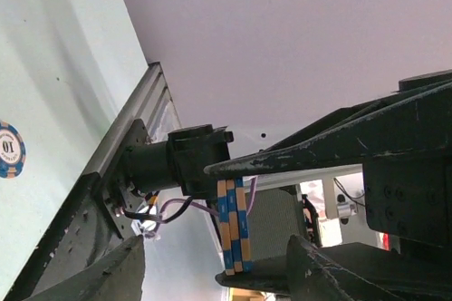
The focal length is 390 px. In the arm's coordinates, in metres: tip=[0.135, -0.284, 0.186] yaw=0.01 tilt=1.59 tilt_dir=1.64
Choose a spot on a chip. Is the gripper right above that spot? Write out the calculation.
Chip: pixel (4, 143)
Where the gripper would land: (215, 243)
Offset right in the picture ≈ 0.020 m, after correcting for the viewing angle (in raw pixels, the point is left of the landing spot)
Offset up in the picture ≈ 0.147 m
Picture right, in the arm's axes = (cos(yaw), sin(yaw)) = (cos(0.01), sin(0.01)) = (1.000, 0.010)
Picture up, in the arm's axes = (-sin(yaw), cos(yaw)) = (-0.010, 1.000)
Move = offset right × picture right + offset up × picture up = 0.020 × (1.000, 0.010) + 0.147 × (-0.010, 1.000) = (0.019, 0.147) m
Goal = tip + move = (0.135, -0.284) + (0.019, 0.147) = (0.154, -0.137) m
Distance to move = √(0.019² + 0.147²) = 0.148 m
Lined up (within 0.02 m)? 0.148 ≥ 0.02, so no
